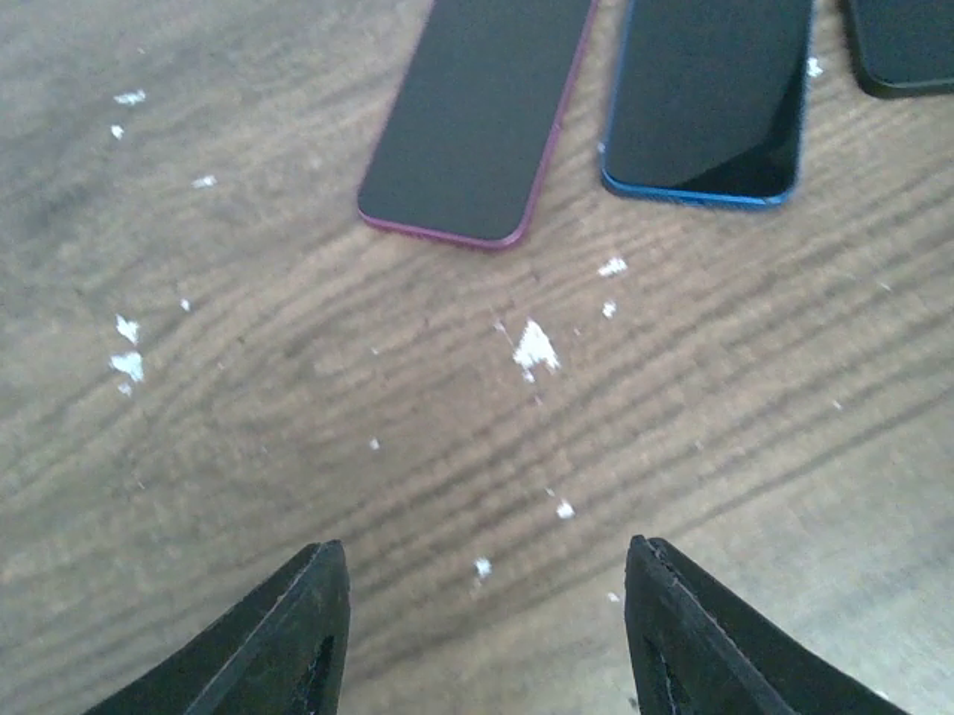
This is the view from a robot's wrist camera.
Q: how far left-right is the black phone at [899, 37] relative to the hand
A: 6.2 inches right
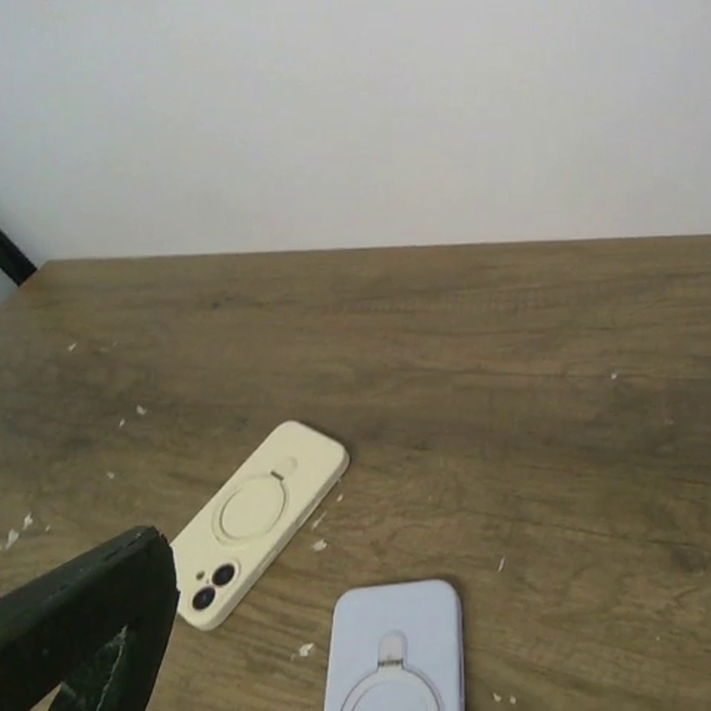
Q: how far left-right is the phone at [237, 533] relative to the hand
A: 5.7 inches left
